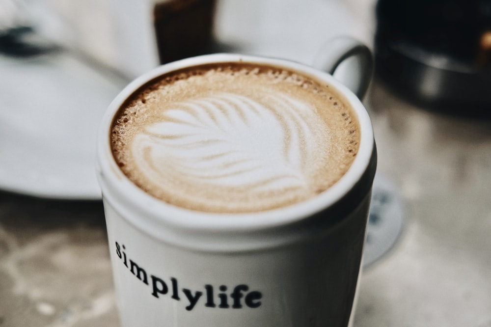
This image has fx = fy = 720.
Q1. What's the overall length of the mug rim at (210, 220)?
A1. About 83 mm.

Q2. Tell me the distance between the camera and the mug handle at (350, 62).
A2. About 287 mm.

Q3. Does the coffee cup at (238, 193) fit in 170 mm of space side to side? Return a boolean.
A3. True

Q4. gripper aperture needed for the white ceramic mug at (238, 245)?
A4. About 81 mm.

Q5. Quick check: how far is the coffee cup at (238, 193) from the mug rim at (210, 220)?
A5. About 22 mm.

Q6. Compute the depth of the white ceramic mug at (238, 245) in camera coordinates.
A6. About 204 mm.

Q7. How far is the mug rim at (210, 220) from me, looking through this camera?
A7. About 204 mm.

